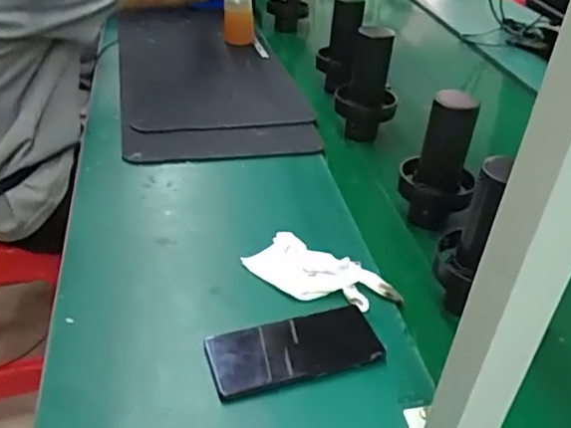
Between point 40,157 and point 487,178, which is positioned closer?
point 487,178

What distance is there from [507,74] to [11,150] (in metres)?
1.045

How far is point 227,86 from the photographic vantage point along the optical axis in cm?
98.2

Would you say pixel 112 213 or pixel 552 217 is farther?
pixel 112 213

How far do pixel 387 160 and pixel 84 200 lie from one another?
0.458 m

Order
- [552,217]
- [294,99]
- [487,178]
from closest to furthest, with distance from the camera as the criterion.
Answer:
[552,217], [487,178], [294,99]

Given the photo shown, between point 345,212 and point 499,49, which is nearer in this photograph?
point 345,212

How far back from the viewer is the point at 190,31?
1.139 metres

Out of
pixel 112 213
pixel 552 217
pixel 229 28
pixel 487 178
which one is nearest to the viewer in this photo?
pixel 552 217

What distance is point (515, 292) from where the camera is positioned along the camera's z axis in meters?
0.354

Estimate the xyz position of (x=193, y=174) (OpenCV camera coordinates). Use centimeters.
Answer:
(-12.3, -5.3, 78.7)

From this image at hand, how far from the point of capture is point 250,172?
790 mm

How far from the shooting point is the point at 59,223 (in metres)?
1.038

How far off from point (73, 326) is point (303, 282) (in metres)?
0.234

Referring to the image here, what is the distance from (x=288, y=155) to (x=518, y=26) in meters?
0.849

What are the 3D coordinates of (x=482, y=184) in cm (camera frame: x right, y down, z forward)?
(18.9, -2.8, 55.2)

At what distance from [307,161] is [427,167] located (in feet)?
0.581

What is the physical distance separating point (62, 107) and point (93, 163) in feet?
0.972

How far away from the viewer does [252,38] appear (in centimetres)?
112.3

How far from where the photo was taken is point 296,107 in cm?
95.0

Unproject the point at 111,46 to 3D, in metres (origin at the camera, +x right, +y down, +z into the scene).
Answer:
(-0.308, -0.297, 1.038)

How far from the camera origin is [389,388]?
523 mm

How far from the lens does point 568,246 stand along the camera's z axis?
0.325 meters
